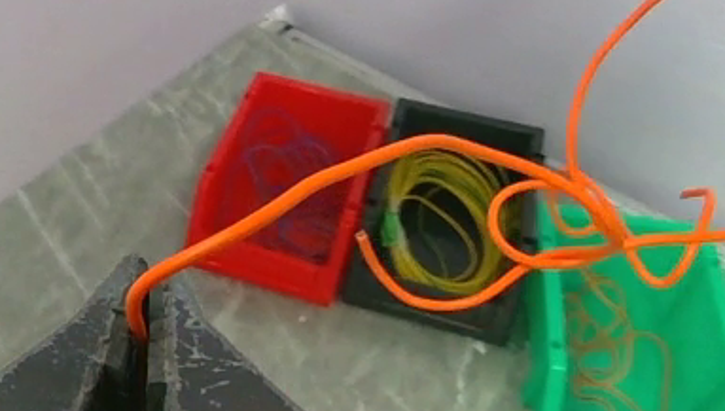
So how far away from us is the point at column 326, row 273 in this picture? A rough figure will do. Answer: I'd estimate 616 mm.
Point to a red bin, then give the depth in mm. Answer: column 256, row 148, 693 mm
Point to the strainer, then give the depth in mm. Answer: No strainer in view, so I can't say.
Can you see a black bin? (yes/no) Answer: Yes.
